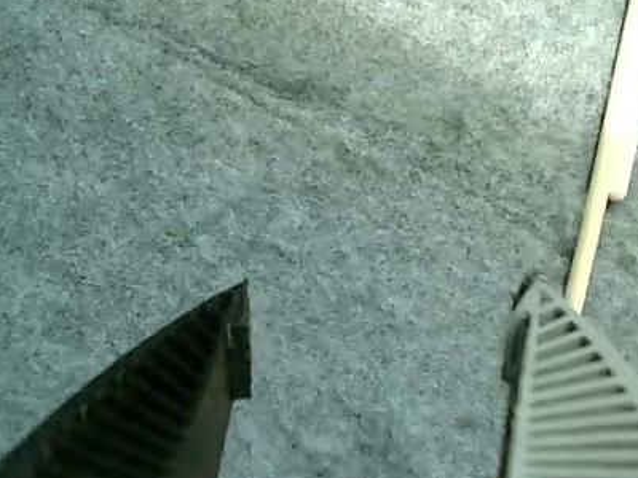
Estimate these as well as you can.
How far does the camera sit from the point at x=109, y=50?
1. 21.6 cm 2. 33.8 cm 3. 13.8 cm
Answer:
1
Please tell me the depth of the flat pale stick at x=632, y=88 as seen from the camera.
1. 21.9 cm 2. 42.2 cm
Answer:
1
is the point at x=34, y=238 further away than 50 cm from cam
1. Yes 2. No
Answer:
2
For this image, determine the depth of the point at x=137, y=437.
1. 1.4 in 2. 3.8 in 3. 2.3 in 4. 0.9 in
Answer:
2
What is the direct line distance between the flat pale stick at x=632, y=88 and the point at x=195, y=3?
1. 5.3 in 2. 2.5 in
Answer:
1
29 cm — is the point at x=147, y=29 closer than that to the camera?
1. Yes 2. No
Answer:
1
